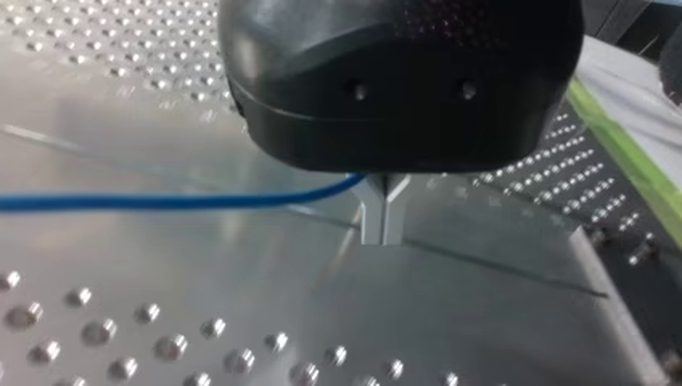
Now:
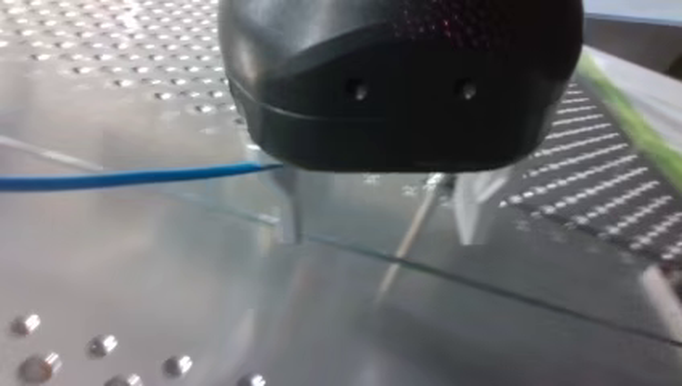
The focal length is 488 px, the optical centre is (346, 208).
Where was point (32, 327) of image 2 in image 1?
[14, 282]
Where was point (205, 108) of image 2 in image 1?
[166, 80]
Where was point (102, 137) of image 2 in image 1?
[67, 109]
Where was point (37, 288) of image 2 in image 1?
[16, 248]
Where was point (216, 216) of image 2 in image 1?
[180, 183]
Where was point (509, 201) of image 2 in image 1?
hidden
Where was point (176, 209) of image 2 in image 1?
[141, 177]
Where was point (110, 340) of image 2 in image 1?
[85, 292]
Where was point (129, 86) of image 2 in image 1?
[91, 58]
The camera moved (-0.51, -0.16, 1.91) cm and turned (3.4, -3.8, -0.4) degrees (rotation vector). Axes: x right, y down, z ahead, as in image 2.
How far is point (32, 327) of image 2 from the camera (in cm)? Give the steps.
Match in image 1: (14, 282)
Lens distortion: small
Corrected for the turn = (14, 282) rotated by (-3.4, 3.8, 0.4) degrees = (56, 306)
Disparity in x = 56 - 32 = 24 px
Pixels from centre = 56 - 346 = -290 px
Depth = (focal length · move right - pixels from centre · move ahead) / disparity = (488 · (-0.51) - (-290) · 1.91) / 24 = (-248.88 - (-553.9)) / 24 = 305.02 / 24 = 12.7 cm
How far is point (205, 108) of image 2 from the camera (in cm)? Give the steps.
Match in image 1: (166, 80)
Lens distortion: small
Corrected for the turn = (166, 80) rotated by (-3.4, 3.8, 0.4) degrees = (205, 112)
Disparity in y = 112 - 108 = 4 px, too small to triangulate
Depth ≈ 24.4 cm
